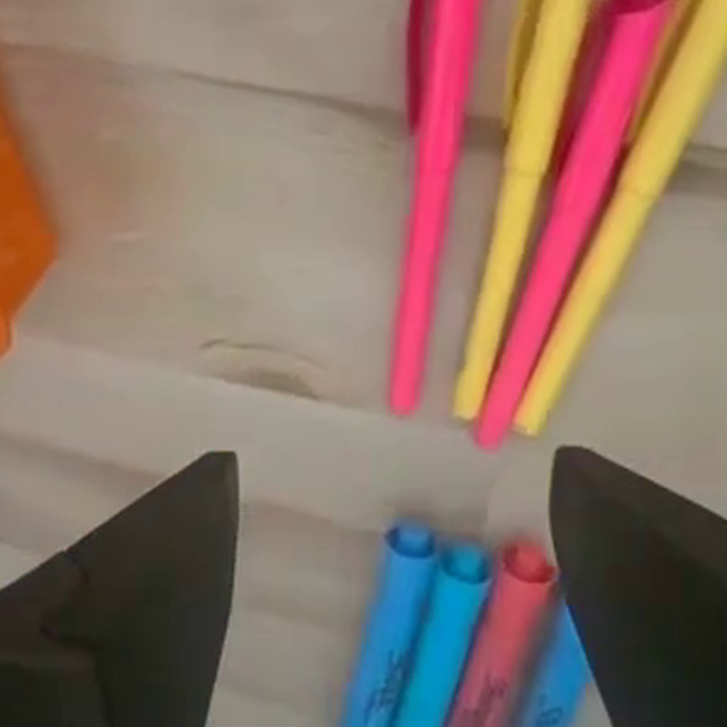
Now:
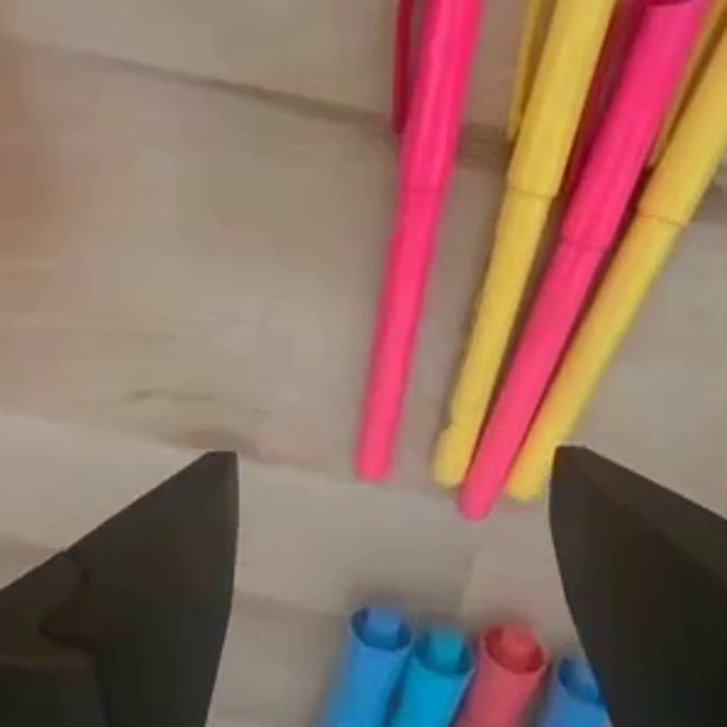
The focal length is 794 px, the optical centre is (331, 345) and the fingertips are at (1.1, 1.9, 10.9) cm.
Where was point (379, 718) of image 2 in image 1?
[412, 621]
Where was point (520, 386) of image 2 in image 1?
[523, 336]
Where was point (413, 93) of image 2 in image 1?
[423, 93]
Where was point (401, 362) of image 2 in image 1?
[422, 315]
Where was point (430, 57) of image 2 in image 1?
[436, 63]
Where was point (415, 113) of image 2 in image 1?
[426, 109]
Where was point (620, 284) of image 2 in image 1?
[605, 247]
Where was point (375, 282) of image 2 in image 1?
[400, 248]
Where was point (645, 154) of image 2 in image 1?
[620, 137]
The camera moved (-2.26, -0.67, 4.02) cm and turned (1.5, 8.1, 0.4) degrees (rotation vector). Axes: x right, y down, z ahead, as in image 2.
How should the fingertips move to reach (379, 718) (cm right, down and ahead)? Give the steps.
Same point in image 1: (412, 621)
Lens distortion: small
With the camera's turn undone = (412, 621) rotated by (-1.5, -8.1, -0.4) degrees = (302, 643)
Shift in x = 302 - 379 = -77 px
Pixels from centre = 302 - 331 = -29 px
Depth = (focal length * move right - pixels from centre * move ahead) / shift = (794 * (-2.26) - (-29) * 4.02) / (-77) = (-1794.44 - (-116.58)) / (-77) = -1677.86 / (-77) = 21.8 cm
Right of the camera = (x - centre x) * depth / focal length = (379 - 331) * 21.8 / 794 = 1.3 cm
Down from the camera = (y - centre y) * depth / focal length = (718 - 345) * 21.8 / 794 = 10.2 cm
Offset = (right, down, depth) - fingertips = (1.3, 10.2, 21.8) - (1.1, 1.9, 10.9) = (0.2, 8.3, 10.9) cm
Between the fingers? no
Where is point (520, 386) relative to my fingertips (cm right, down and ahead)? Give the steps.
Same point in image 1: (523, 336)
Lens distortion: small
With the camera's turn undone = (523, 336) rotated by (-1.5, -8.1, -0.4) degrees = (407, 356)
Shift in x = 407 - 520 = -113 px
Pixels from centre = 407 - 331 = 76 px
Depth = (focal length * move right - pixels from centre * move ahead) / shift = (794 * (-2.26) - 76 * 4.02) / (-113) = (-1794.44 - 305.52) / (-113) = -2099.96 / (-113) = 18.6 cm
Right of the camera = (x - centre x) * depth / focal length = (520 - 331) * 18.6 / 794 = 4.4 cm
Down from the camera = (y - centre y) * depth / focal length = (386 - 345) * 18.6 / 794 = 1.0 cm
Offset = (right, down, depth) - fingertips = (4.4, 1.0, 18.6) - (1.1, 1.9, 10.9) = (3.3, -0.9, 7.7) cm
Between the fingers? no
